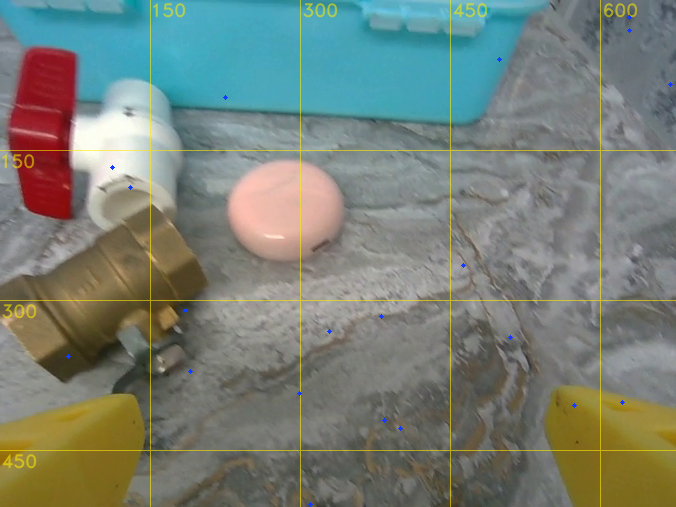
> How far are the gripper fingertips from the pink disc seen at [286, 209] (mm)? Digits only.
93
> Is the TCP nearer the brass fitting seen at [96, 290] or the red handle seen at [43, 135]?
brass fitting
